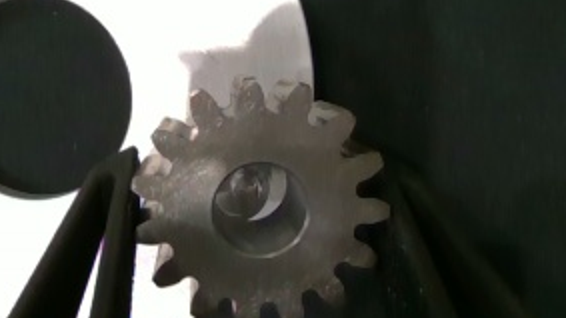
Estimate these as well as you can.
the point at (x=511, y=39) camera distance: 6.3 inches
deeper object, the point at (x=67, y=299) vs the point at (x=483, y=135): the point at (x=483, y=135)
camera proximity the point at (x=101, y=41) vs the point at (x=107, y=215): the point at (x=107, y=215)
